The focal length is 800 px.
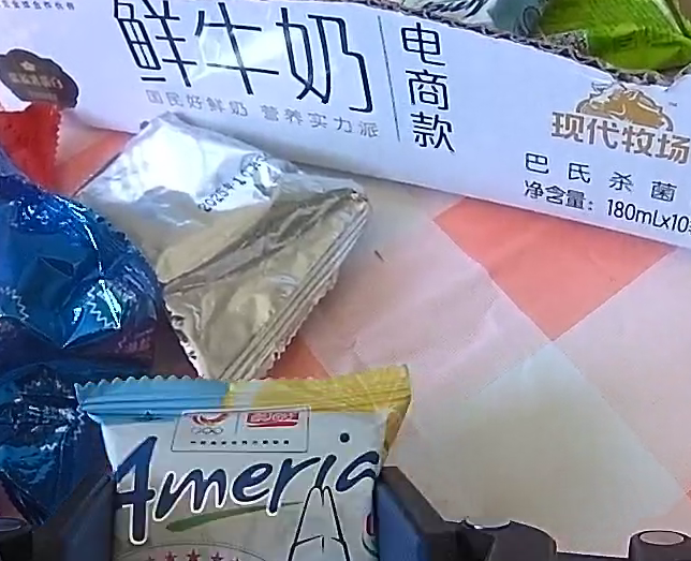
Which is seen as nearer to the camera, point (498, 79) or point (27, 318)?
point (27, 318)

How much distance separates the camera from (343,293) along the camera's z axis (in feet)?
0.772

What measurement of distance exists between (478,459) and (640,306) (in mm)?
66

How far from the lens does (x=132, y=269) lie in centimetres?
18.4

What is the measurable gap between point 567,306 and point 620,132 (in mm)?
53

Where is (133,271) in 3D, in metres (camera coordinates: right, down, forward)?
(-0.050, -0.002, 0.184)

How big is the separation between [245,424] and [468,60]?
0.365 ft

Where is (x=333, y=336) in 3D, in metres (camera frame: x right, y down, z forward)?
(-0.003, 0.016, 0.227)

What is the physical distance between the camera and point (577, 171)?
0.211 meters

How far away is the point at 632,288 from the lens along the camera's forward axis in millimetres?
224

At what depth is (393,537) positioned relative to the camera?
4.62 inches

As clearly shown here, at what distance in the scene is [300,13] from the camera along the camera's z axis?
20.7 centimetres

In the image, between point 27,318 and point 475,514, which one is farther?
point 475,514

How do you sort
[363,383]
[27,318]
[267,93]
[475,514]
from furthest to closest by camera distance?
[267,93], [475,514], [27,318], [363,383]

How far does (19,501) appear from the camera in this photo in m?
0.190

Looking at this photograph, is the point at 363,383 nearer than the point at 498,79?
Yes

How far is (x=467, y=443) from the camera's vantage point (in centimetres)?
20.5

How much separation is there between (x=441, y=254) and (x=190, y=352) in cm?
8.1

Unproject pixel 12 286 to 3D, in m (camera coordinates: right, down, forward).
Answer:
(-0.078, 0.001, 0.176)

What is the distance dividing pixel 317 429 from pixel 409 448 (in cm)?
7.2

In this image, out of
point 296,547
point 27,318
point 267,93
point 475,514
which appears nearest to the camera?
point 296,547

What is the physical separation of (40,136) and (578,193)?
189 millimetres

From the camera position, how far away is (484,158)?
0.223m
